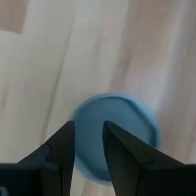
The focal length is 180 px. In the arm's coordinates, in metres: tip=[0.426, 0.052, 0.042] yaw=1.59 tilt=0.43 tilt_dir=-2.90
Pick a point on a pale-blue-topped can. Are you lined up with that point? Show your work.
Pale-blue-topped can: pixel (90, 130)
Spot straight below the gripper: (90, 128)
Gap right in the image ≈ 0.000 m
Gap up in the image ≈ -0.002 m
Image right, in the arm's axes = (cos(yaw), sin(yaw)) = (cos(1.59), sin(1.59)) = (-0.019, 1.000)
Image up, in the arm's axes = (-sin(yaw), cos(yaw)) = (-1.000, -0.019)
Move = gap right × image right + gap up × image up = 0.000 × (-0.019, 1.000) + (-0.002) × (-1.000, -0.019) = (0.002, 0.000) m
New position = tip + move = (0.426, 0.052) + (0.002, 0.000) = (0.428, 0.052) m
Length of the move = √(0.002² + 0.000²) = 0.002 m
Lined up (within 0.02 m)? 0.002 < 0.02, so yes
